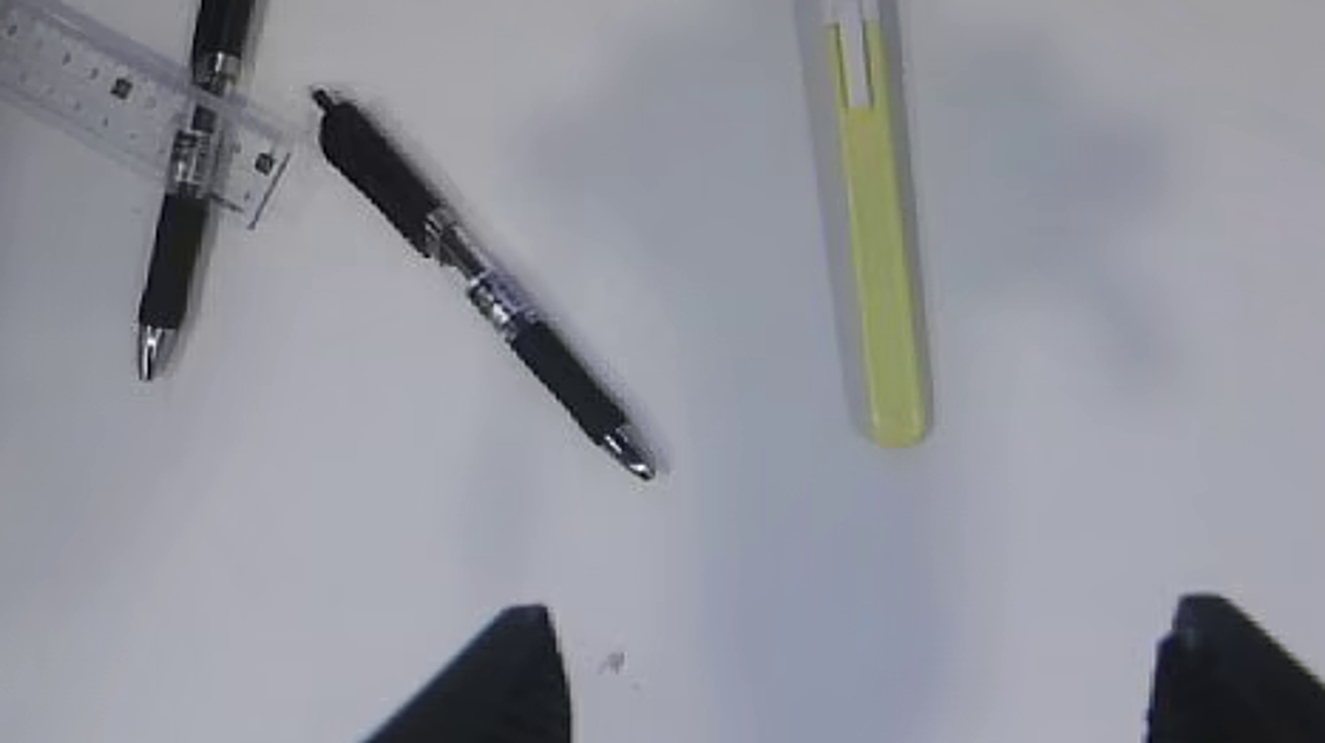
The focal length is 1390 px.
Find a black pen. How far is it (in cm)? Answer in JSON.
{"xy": [356, 146], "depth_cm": 39.5}
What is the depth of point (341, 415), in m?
0.40
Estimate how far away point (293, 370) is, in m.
0.40
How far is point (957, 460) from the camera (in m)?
0.38
